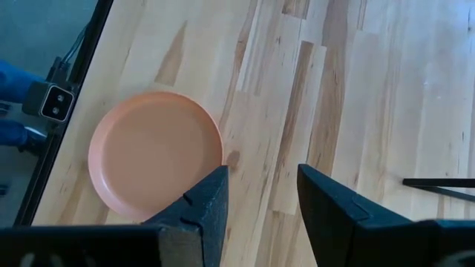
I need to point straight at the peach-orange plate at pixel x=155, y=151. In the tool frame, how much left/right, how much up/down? 14.0 cm left, 9.4 cm down
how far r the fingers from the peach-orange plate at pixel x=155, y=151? approx. 28.4 cm
